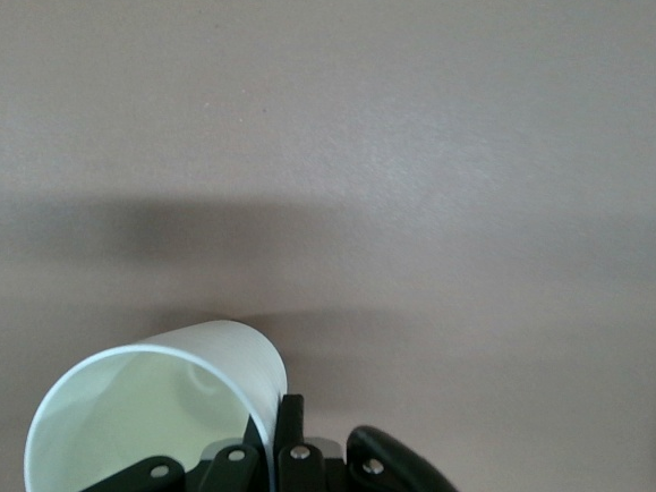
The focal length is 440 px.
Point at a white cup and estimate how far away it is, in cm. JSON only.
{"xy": [181, 391], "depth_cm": 20.9}
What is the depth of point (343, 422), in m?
0.220
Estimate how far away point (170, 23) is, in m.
0.194
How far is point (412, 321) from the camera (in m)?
0.213
